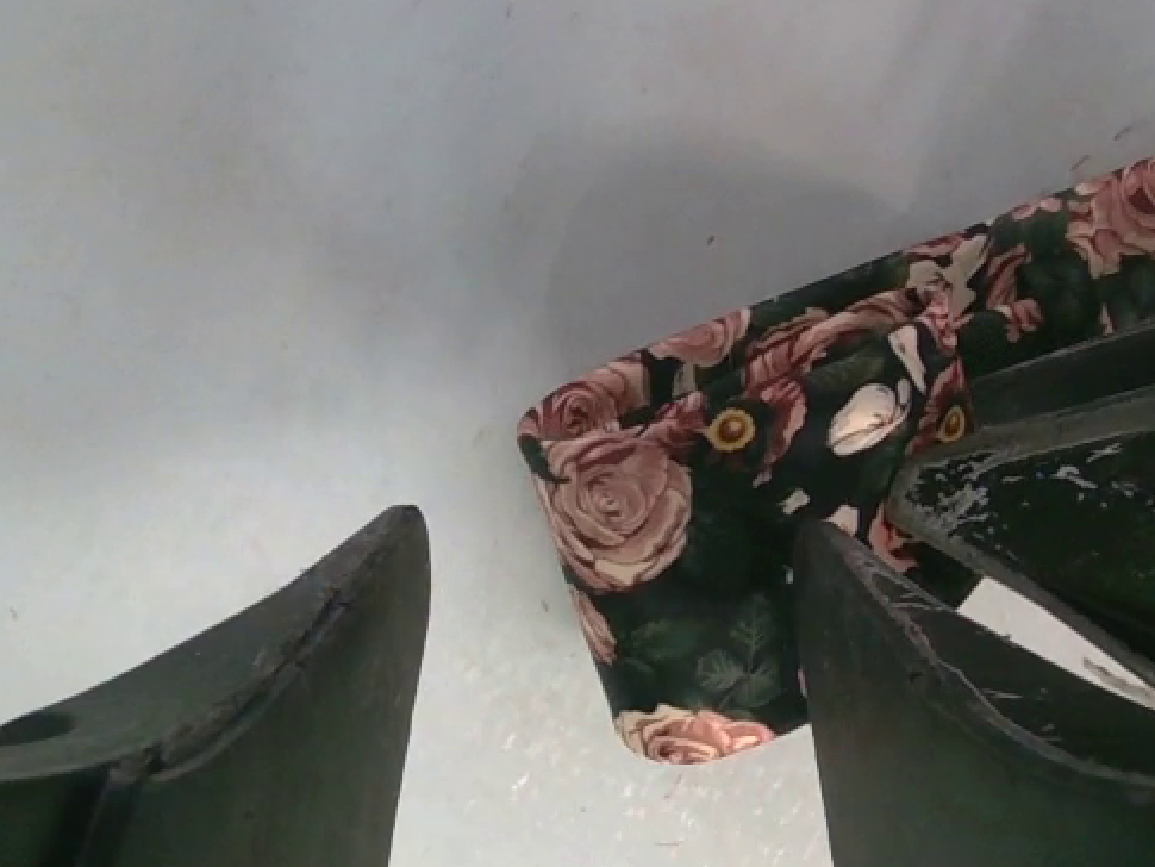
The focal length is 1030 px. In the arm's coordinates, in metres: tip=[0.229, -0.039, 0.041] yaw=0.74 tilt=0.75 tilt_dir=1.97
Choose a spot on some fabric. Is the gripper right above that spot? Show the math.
Fabric: pixel (741, 432)
Going straight down, the gripper lands at: (601, 545)
Gap right in the picture: about 0.021 m
Gap up in the picture: about 0.016 m
Picture right, in the arm's axes = (cos(yaw), sin(yaw)) = (cos(0.74), sin(0.74)) = (0.738, 0.674)
Picture up, in the arm's axes = (-sin(yaw), cos(yaw)) = (-0.674, 0.738)
Move = gap right * picture right + gap up * picture up = 0.021 * (0.738, 0.674) + 0.016 * (-0.674, 0.738) = (0.005, 0.026) m
Goal = tip + move = (0.229, -0.039) + (0.005, 0.026) = (0.234, -0.013) m
Distance to move = sqrt(0.005^2 + 0.026^2) = 0.026 m
Lined up (within 0.02 m)? 0.026 >= 0.02, so no
